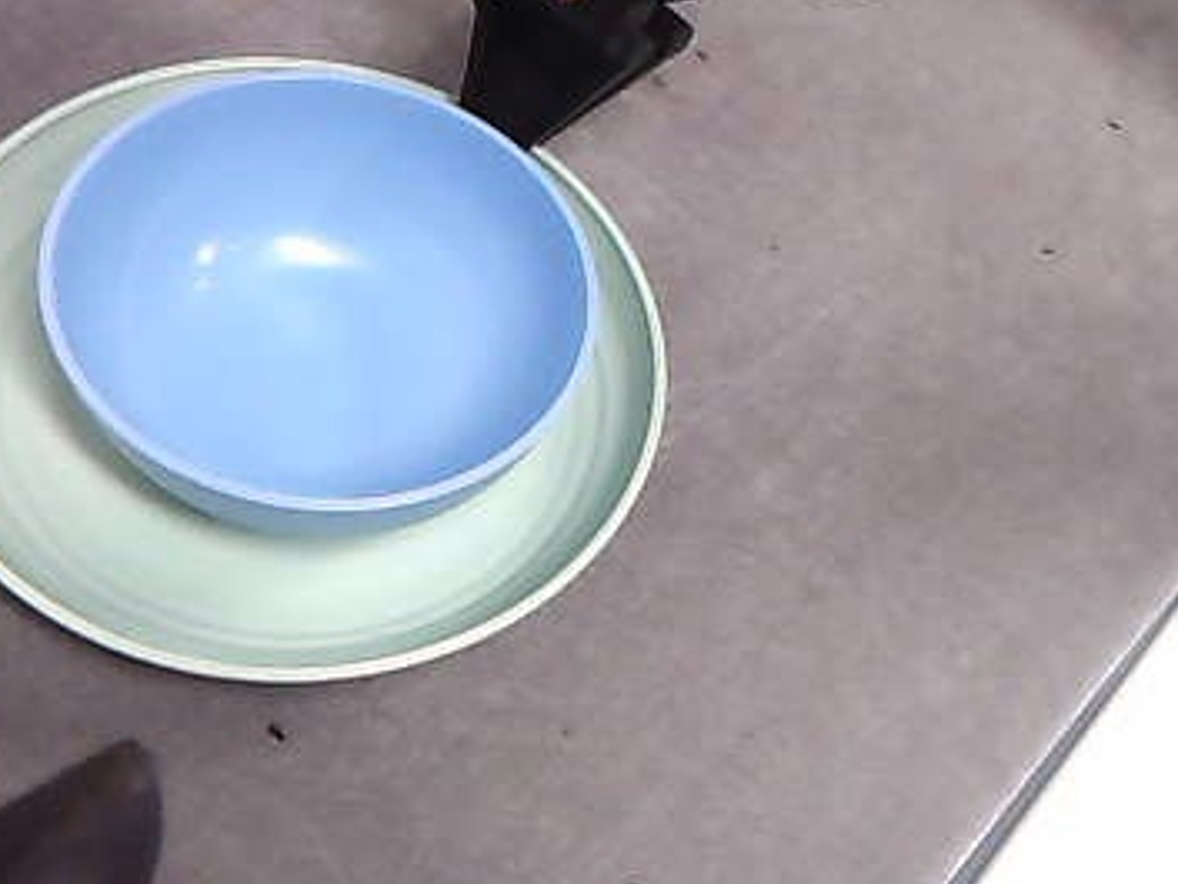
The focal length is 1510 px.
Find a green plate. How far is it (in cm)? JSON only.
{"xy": [141, 575], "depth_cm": 39.9}
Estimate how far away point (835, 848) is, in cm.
40.5
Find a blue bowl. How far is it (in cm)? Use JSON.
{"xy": [318, 291], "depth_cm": 45.9}
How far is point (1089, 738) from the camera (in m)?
0.441
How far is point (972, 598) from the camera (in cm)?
45.9
